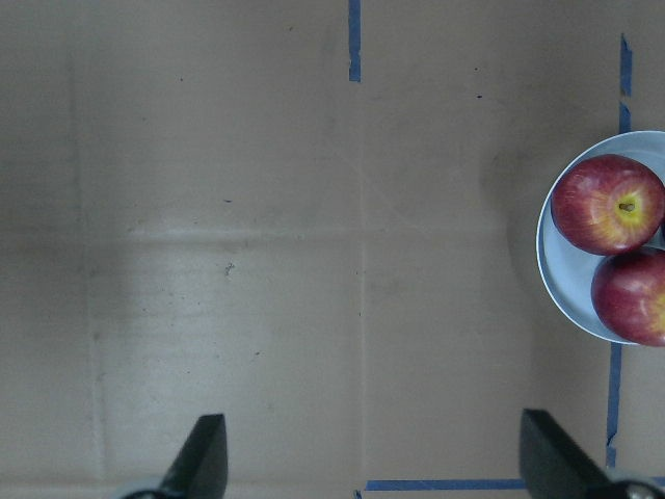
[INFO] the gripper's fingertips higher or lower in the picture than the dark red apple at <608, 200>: lower
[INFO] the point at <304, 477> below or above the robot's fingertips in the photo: below
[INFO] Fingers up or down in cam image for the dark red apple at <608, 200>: up
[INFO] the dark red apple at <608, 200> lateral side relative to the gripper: right
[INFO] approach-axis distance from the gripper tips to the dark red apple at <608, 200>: 0.209 m
